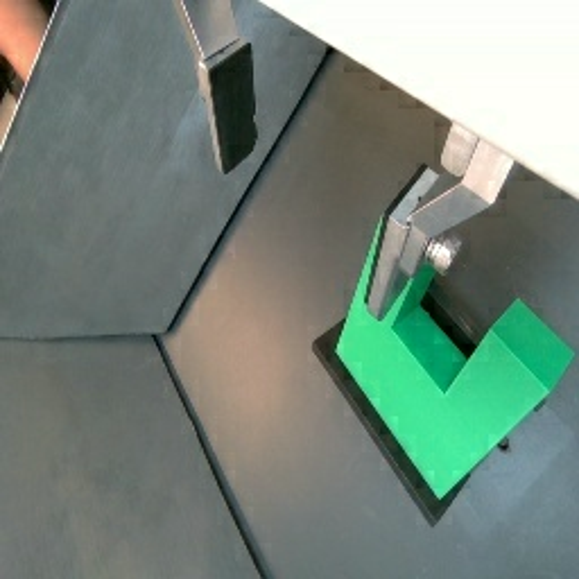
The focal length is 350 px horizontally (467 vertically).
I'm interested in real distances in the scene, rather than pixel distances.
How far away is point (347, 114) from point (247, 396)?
0.22 m

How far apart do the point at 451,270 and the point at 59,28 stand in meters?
0.37

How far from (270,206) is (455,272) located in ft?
0.58

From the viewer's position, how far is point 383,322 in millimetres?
218

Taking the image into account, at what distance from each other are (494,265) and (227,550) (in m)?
0.28

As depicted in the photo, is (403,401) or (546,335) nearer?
(546,335)

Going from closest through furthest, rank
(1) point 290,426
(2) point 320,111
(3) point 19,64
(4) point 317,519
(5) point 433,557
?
(5) point 433,557
(4) point 317,519
(1) point 290,426
(2) point 320,111
(3) point 19,64

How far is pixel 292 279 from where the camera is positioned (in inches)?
12.97

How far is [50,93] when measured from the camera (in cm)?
33.1

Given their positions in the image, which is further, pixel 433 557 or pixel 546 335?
pixel 433 557

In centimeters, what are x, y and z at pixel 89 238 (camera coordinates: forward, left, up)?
(36.6, 20.2, 3.9)

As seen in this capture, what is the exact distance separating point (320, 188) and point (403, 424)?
17.2 cm

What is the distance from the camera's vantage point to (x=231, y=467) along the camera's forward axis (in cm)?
34.1

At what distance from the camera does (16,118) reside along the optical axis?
1.100 feet

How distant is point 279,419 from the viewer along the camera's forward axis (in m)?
0.32

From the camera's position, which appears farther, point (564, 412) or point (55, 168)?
point (55, 168)

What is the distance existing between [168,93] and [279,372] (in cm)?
22.4

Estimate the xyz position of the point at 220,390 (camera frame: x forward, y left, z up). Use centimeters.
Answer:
(35.8, 6.3, -7.7)

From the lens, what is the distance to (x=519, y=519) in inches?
8.84

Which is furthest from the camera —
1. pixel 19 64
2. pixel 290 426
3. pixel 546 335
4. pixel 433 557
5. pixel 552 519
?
pixel 19 64

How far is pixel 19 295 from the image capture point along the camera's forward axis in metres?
0.38

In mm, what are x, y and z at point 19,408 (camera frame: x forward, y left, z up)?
(355, 268, -91)

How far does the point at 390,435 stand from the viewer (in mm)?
241
